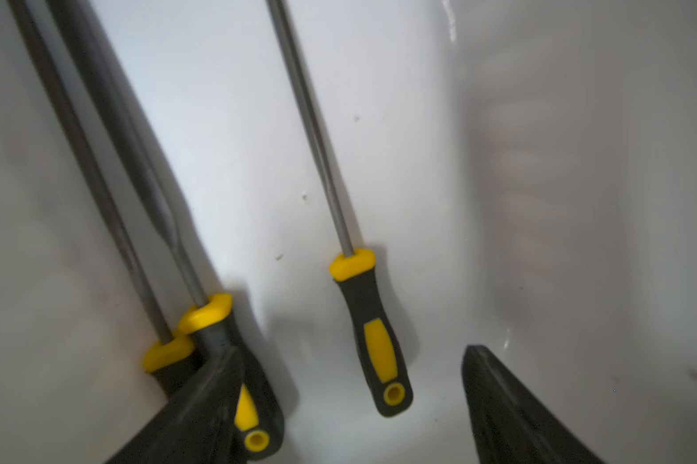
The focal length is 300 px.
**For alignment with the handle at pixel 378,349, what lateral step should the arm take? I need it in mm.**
Right by 7 mm

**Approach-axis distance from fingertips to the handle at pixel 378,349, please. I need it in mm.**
13 mm

